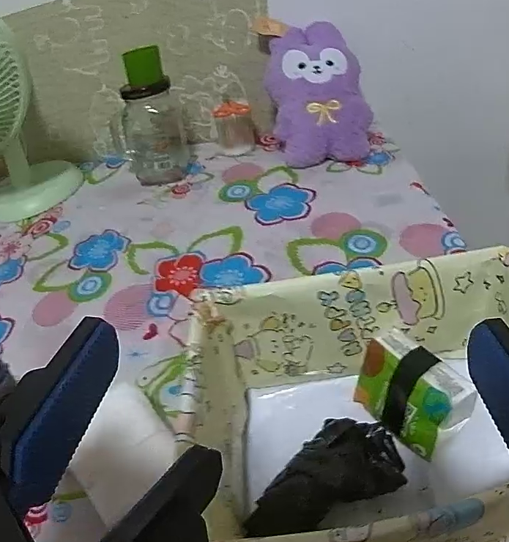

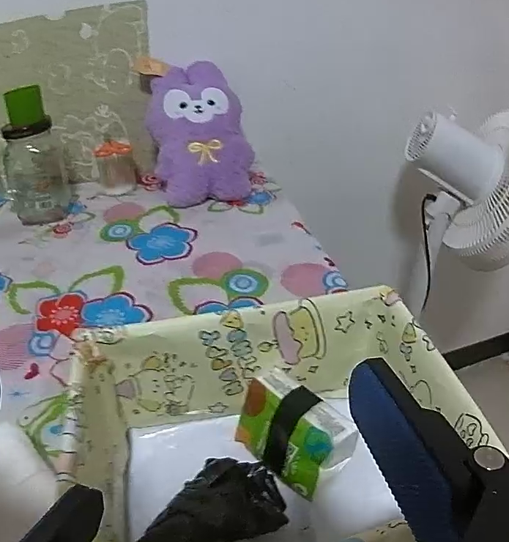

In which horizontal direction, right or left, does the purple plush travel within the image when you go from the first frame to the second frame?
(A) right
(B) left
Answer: (B) left
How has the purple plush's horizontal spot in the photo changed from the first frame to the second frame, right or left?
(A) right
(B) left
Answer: (B) left
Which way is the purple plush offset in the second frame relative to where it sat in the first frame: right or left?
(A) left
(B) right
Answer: (A) left
